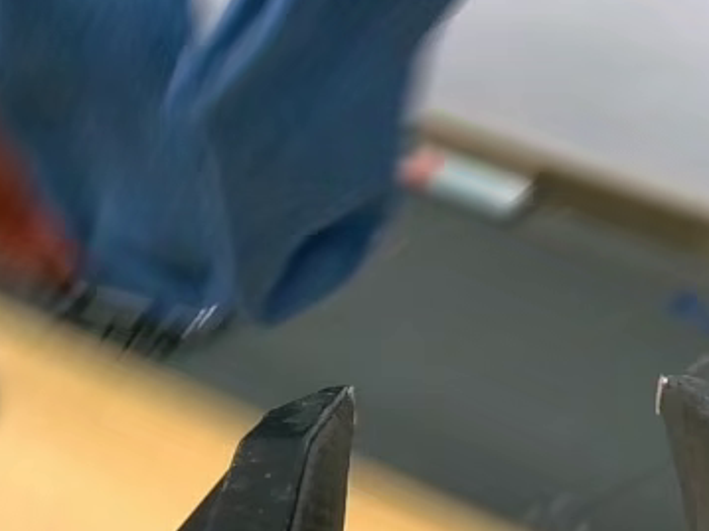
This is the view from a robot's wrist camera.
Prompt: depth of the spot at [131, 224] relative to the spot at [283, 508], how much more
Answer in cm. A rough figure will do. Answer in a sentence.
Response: In this image, the spot at [131, 224] is behind the spot at [283, 508] by roughly 23 cm.

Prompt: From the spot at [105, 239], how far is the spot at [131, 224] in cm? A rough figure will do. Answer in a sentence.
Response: The spot at [131, 224] lies at a distance from the spot at [105, 239] of about 2 cm.

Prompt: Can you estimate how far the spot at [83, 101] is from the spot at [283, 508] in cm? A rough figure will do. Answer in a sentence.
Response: The distance separating the spot at [283, 508] and the spot at [83, 101] is roughly 22 cm.

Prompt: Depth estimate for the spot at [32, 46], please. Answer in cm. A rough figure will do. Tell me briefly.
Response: The depth at the spot at [32, 46] is 25 cm.

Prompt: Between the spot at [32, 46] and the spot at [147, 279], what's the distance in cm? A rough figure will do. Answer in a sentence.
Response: The spot at [147, 279] lies at a distance from the spot at [32, 46] of about 11 cm.

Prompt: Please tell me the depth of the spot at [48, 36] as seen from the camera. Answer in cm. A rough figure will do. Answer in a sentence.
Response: Relative to the camera, the spot at [48, 36] sits at a depth of 24 cm.

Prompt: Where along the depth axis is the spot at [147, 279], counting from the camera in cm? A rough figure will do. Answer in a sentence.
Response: From the lens, the spot at [147, 279] is about 32 cm away.

